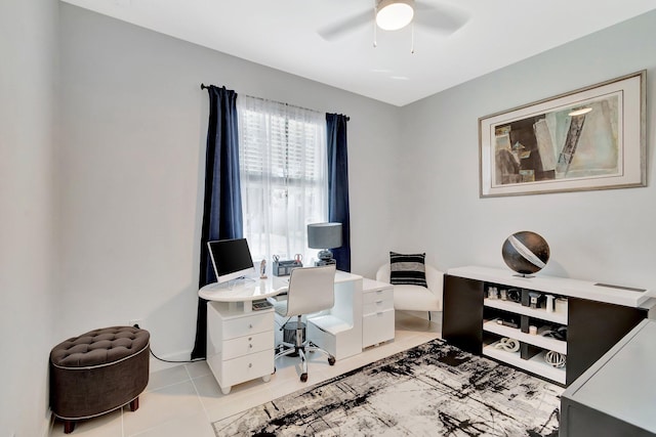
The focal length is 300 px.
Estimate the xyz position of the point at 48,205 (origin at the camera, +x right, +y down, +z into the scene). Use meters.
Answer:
(-1.81, -0.09, 1.91)

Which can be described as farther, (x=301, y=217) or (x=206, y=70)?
(x=301, y=217)

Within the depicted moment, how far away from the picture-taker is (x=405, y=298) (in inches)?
128

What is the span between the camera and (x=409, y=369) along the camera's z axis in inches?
101

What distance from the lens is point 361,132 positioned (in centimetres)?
380

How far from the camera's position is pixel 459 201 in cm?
345

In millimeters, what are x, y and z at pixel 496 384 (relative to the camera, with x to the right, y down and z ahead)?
(1332, 1312, 2338)

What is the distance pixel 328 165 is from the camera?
136 inches

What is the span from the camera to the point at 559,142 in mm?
2658

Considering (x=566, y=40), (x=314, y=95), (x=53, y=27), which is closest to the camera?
(x=53, y=27)

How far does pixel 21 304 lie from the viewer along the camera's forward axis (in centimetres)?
139

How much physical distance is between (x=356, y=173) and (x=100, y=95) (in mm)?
2603

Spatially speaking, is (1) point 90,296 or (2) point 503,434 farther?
(1) point 90,296

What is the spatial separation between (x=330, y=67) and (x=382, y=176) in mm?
1572

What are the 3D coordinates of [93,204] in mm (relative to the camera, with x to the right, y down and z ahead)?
(-1792, -110, 2264)

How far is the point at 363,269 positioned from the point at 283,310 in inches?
58.2

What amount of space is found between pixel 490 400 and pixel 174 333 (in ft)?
8.44

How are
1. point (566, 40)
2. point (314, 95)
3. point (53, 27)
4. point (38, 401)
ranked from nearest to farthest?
point (38, 401) < point (53, 27) < point (566, 40) < point (314, 95)

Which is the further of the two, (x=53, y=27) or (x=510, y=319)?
(x=510, y=319)

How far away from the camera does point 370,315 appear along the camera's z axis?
2955mm

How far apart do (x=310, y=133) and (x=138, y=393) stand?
108 inches

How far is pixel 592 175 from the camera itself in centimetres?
246

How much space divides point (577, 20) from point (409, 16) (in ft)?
4.67
